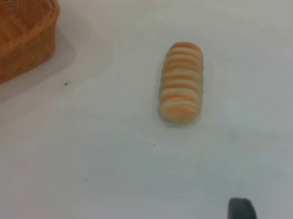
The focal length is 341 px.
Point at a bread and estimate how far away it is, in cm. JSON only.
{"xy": [181, 82], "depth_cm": 50.3}
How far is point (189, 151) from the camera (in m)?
0.489
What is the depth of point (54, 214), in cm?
43.6
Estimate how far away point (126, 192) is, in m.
0.454
